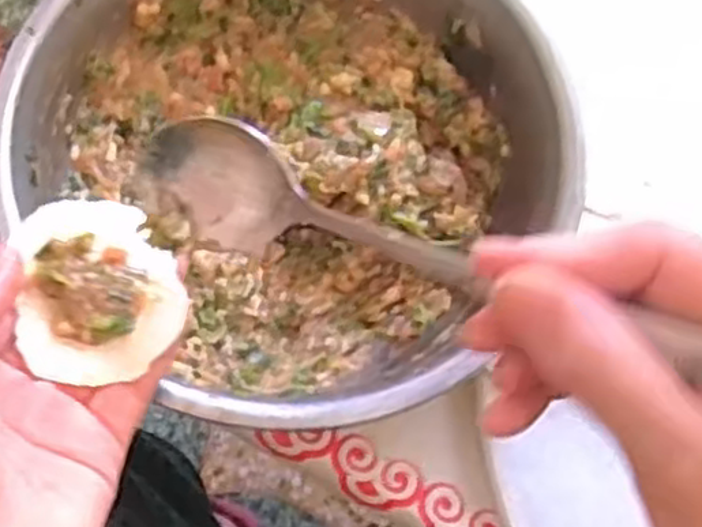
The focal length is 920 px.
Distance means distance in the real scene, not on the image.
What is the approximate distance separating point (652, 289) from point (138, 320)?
0.584 ft

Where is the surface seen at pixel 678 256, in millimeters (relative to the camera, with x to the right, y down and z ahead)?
(77, -2, 225)

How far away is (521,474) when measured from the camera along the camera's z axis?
1.324ft

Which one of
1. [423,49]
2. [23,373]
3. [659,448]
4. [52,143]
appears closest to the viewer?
[659,448]

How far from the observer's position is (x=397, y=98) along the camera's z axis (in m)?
0.437

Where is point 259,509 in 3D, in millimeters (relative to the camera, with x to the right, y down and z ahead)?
(-99, 266, 989)

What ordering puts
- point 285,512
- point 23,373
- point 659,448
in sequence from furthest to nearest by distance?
point 285,512, point 23,373, point 659,448

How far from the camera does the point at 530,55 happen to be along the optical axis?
0.405 m

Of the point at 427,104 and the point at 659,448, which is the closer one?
the point at 659,448

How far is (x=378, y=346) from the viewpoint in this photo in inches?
16.60

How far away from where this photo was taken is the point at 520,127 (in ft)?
1.375

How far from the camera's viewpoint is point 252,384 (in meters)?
0.389

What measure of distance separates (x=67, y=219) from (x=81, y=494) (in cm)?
10.3

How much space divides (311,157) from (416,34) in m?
0.089

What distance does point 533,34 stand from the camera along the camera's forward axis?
402 millimetres

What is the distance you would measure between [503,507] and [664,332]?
7.42 inches

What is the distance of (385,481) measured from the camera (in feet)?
1.355

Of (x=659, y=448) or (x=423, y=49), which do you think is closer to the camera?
(x=659, y=448)

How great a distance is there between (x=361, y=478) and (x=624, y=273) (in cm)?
21.4

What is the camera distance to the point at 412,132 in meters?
0.426

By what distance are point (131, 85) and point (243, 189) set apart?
16.7 cm

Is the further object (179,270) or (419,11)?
(419,11)

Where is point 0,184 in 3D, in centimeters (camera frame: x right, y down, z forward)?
(-14.5, -3.3, 36.6)
